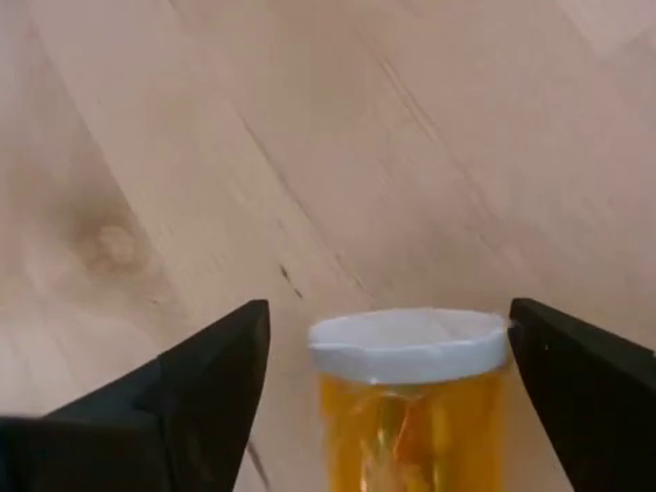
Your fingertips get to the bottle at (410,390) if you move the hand 1 millimetre to the right, 5 millimetres down and 19 millimetres back.
